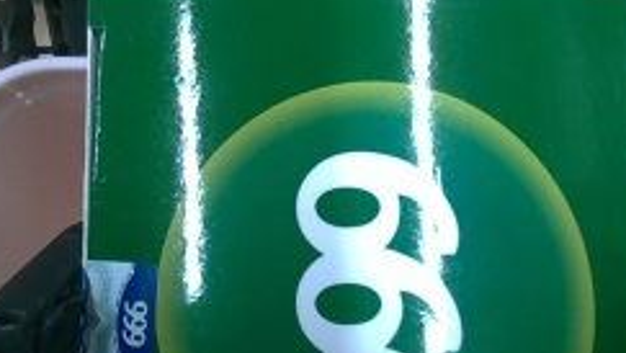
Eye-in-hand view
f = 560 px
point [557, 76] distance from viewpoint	7.7 centimeters
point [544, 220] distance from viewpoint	7.5 centimeters
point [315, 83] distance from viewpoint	7.5 centimeters
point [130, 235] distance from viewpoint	7.4 centimeters
